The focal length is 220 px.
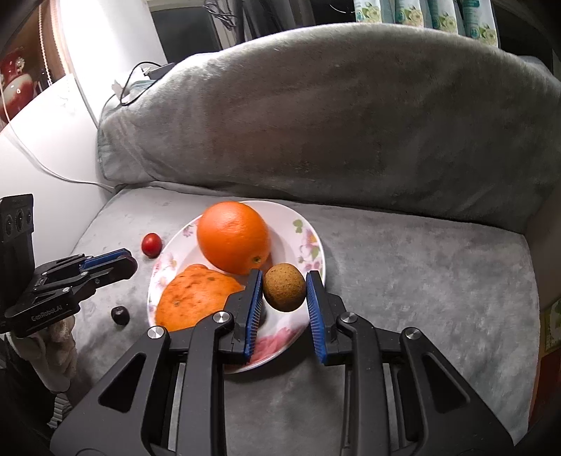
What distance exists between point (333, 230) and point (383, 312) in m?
0.102

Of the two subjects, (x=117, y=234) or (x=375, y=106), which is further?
(x=117, y=234)

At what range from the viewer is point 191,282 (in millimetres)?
129

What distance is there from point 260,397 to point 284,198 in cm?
22.8

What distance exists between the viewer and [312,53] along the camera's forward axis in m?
0.141

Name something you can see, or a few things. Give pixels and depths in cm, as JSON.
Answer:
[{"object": "brown round fruit", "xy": [284, 287], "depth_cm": 10.9}]

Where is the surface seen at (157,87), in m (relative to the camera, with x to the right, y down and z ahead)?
(-0.176, -0.189, 0.225)

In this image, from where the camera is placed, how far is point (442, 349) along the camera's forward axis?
0.363 feet

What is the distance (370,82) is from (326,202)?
150 mm

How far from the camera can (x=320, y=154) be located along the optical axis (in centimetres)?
21.4

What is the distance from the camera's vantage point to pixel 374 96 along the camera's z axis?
149 mm

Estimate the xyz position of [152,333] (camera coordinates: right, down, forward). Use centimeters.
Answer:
(-4.8, 4.2, 6.1)

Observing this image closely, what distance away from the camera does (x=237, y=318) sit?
0.078 metres

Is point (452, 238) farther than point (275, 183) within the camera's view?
No

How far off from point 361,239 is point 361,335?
15.1 centimetres

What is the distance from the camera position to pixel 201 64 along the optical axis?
185mm

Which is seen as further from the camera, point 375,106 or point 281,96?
point 281,96

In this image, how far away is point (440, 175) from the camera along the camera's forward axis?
6.65 inches
